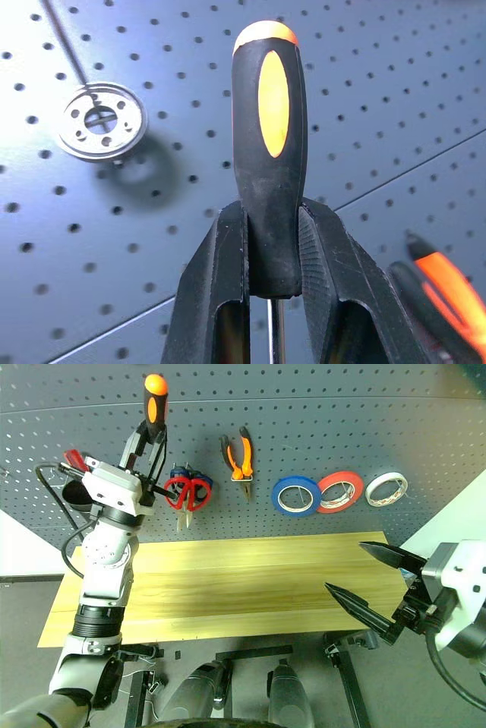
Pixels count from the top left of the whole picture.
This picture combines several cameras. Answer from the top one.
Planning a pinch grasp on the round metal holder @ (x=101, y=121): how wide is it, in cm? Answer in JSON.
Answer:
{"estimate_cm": 4.7}
